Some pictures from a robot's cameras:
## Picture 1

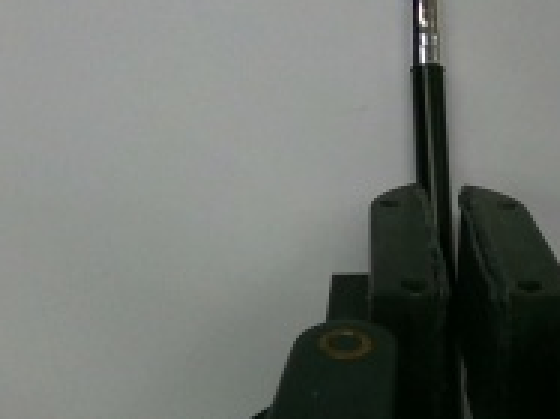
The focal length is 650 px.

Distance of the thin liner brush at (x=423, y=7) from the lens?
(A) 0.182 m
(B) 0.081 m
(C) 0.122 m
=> (C)
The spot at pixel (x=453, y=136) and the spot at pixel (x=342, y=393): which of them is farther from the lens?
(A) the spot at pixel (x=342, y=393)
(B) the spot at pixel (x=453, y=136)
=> (B)
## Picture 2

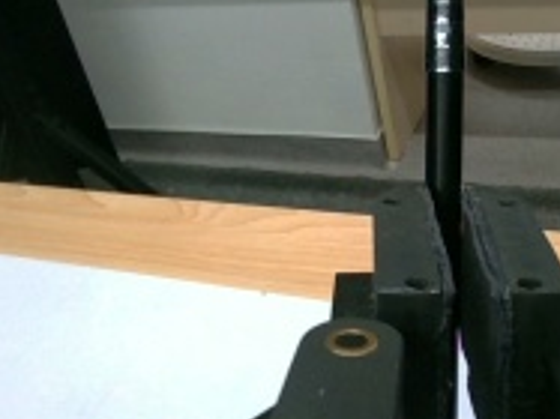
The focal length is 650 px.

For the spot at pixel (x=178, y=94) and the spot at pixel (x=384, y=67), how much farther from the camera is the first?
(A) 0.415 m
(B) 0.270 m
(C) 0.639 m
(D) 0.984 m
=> (B)
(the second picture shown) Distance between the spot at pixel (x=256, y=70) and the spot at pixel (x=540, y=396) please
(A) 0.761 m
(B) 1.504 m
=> (B)
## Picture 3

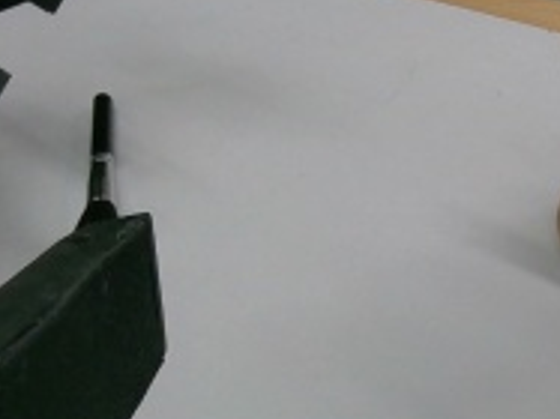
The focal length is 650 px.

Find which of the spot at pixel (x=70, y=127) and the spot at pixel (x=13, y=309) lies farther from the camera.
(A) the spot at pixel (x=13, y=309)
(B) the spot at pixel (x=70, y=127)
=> (B)
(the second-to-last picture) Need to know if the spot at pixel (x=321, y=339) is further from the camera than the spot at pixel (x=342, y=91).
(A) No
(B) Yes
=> (A)
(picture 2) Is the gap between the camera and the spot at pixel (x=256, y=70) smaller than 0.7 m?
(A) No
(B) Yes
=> (A)
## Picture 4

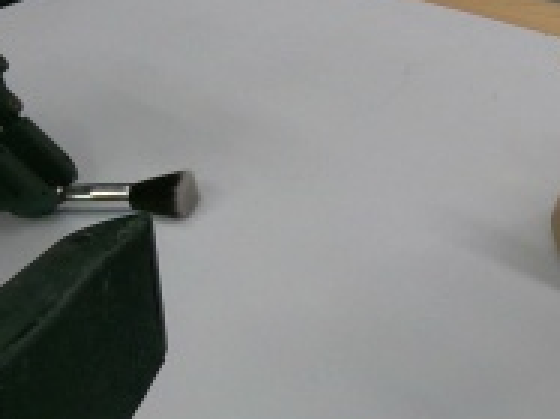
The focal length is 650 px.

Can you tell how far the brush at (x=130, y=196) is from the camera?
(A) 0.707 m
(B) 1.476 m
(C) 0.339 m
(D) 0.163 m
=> (C)
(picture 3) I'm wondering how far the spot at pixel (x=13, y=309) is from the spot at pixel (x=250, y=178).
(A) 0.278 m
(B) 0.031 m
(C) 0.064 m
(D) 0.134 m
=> (A)
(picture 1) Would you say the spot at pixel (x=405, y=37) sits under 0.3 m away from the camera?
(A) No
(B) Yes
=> (B)
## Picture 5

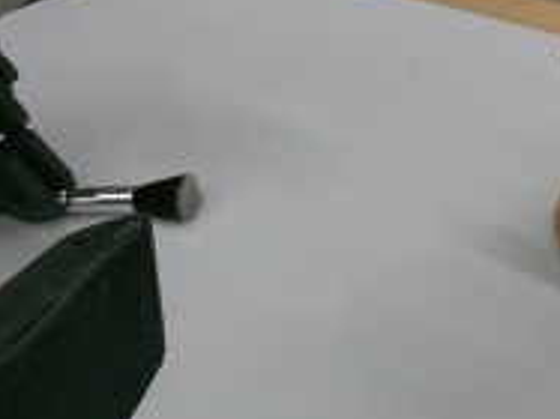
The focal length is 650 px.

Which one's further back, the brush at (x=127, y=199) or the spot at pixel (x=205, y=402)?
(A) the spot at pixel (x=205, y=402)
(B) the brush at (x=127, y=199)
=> (B)
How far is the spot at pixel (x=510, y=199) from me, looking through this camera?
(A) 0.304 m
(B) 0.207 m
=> (A)
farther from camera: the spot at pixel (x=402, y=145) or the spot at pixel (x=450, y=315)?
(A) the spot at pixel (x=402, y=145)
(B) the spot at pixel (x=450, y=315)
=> (A)
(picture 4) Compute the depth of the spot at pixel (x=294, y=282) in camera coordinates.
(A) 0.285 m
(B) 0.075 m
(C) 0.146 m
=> (A)
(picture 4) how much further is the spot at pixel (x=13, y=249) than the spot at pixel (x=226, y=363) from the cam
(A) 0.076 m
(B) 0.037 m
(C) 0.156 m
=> (A)
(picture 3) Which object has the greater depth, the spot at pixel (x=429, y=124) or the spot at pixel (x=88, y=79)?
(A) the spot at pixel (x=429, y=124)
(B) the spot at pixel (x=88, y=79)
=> (B)
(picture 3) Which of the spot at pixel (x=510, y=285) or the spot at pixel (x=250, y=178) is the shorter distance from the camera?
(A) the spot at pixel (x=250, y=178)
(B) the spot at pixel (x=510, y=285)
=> (B)
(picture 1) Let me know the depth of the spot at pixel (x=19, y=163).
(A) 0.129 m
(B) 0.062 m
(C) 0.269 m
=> (A)
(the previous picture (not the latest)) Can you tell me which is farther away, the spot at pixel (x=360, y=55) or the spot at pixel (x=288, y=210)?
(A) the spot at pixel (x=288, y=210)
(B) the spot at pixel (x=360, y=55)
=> (B)
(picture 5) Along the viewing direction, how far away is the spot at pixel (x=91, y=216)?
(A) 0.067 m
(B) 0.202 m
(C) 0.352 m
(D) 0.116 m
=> (C)
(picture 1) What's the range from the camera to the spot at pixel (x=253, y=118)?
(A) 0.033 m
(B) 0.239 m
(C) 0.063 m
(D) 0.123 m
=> (D)
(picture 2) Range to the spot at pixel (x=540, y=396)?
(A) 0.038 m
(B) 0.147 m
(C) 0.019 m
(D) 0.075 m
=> (D)
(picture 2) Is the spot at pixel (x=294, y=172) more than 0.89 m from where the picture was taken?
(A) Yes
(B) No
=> (A)
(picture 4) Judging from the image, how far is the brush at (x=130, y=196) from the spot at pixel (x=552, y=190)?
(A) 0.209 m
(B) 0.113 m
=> (A)
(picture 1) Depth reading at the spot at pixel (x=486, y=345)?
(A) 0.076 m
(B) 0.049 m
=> (A)
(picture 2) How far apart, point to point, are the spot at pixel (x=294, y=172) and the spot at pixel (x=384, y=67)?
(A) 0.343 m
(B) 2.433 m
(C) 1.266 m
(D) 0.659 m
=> (A)
